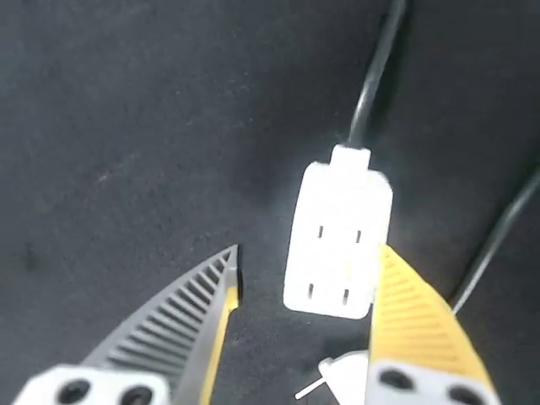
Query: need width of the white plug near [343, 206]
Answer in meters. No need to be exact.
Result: 0.03 meters
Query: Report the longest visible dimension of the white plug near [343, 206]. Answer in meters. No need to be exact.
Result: 0.05 meters
